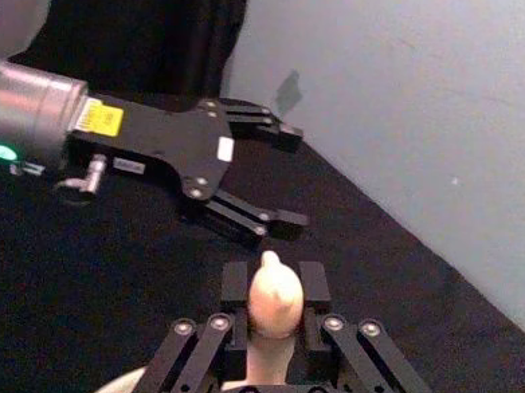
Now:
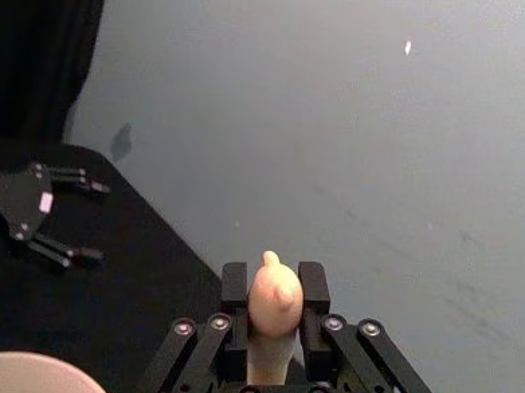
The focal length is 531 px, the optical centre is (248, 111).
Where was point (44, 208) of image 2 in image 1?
[224, 157]
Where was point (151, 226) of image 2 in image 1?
[335, 186]
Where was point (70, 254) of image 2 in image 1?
[264, 218]
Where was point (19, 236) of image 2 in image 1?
[195, 194]
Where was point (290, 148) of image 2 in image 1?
out of view
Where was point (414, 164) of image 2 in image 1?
out of view
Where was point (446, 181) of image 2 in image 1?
out of view
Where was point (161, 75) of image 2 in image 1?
[333, 7]
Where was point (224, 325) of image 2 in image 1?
on the gripper
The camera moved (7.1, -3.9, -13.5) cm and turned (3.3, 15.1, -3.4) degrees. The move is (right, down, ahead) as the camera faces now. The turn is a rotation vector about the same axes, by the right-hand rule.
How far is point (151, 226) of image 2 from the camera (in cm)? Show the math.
Same point in image 1: (335, 186)
Lens distortion: small
With the camera's turn undone = (335, 186) rotated by (-3.3, -15.1, 3.4) degrees = (189, 218)
Disparity in x = 189 − 151 = 38 px
Pixels from centre = 189 − 248 = -59 px
Depth = (focal length × move right − pixels from centre × move ahead) ÷ disparity = (531 × 7.1 − (-59) × (-13.5)) ÷ 38 = (3770.1 − 796.5) ÷ 38 = 2973.6 ÷ 38 = 78.3 cm
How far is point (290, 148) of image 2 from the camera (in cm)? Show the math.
Same point in image 1: out of view, so can't triangulate
Depth by eye ≈ 63.2 cm
